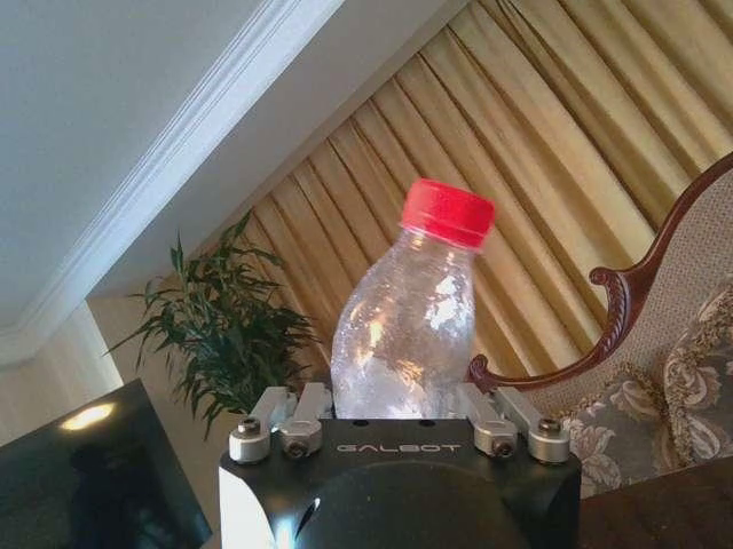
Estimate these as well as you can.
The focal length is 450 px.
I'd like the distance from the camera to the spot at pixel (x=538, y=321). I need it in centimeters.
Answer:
It's 220.1 centimeters away.
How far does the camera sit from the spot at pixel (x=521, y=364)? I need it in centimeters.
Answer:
About 226.8 centimeters.
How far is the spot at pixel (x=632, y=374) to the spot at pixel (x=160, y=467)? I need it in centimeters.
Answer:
Looks like 219.0 centimeters.
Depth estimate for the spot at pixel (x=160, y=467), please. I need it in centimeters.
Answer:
Its depth is about 228.8 centimeters.
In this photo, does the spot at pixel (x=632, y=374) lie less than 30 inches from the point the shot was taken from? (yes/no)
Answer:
no
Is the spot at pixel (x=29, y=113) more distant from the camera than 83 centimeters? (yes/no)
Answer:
yes
